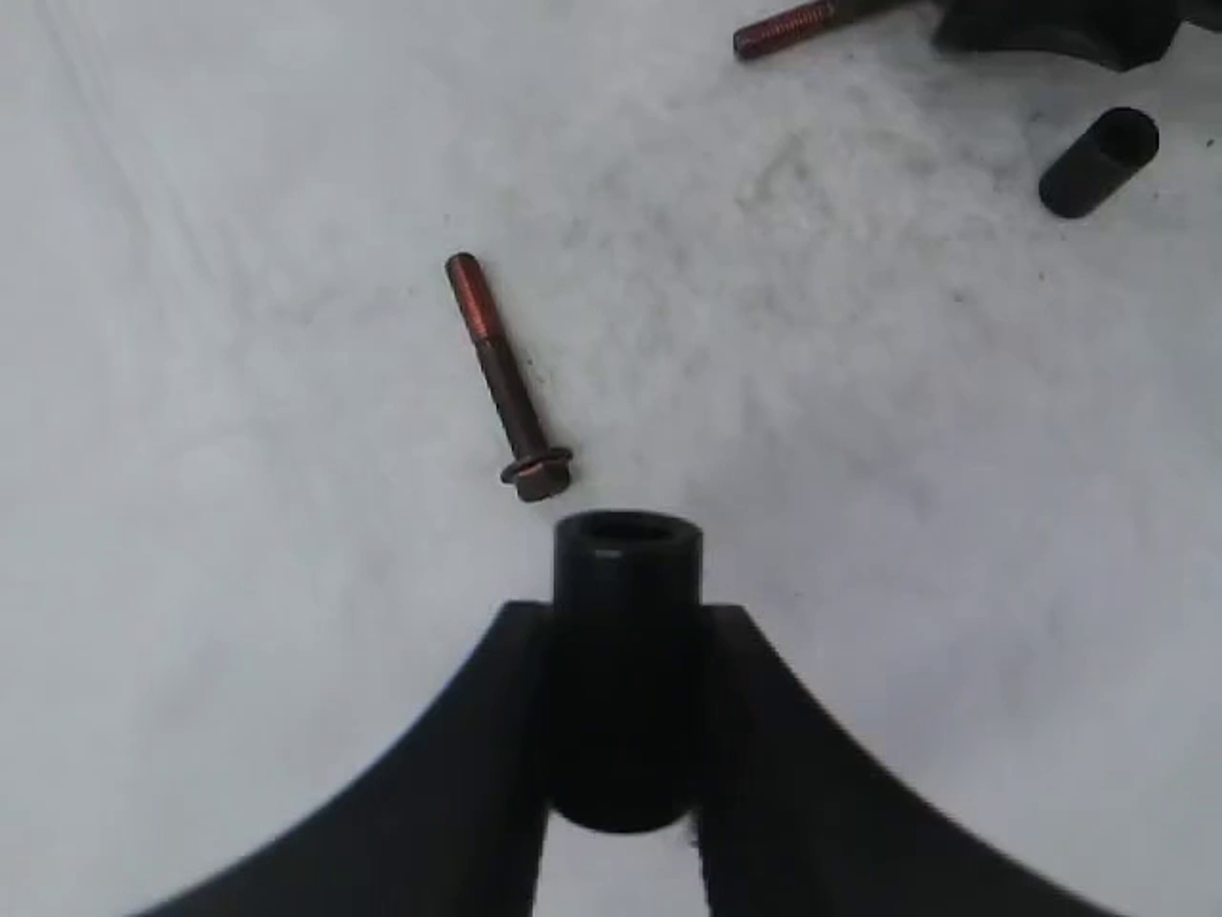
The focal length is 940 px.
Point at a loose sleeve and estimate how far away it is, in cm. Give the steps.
Pixel: (1100, 159)
Edges: (1075, 140), (1121, 186)
Span in pixels = √((1121 − 1075)² + (186 − 140)²) = 65 px
True span ≈ 1.7 cm
Depth = focal length × true span / span in pixels = 940 × 1.7 / 65 = 24.6 cm
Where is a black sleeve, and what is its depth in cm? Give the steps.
Pixel: (625, 667)
Edges: (614, 831), (634, 513)
Span in pixels = √((634 − 614)² + (831 − 513)²) = 319 px
True span ≈ 3.6 cm
Depth = focal length × true span / span in pixels = 940 × 3.6 / 319 = 10.6 cm
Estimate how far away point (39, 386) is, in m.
0.267
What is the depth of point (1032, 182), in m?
0.280
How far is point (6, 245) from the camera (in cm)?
27.6
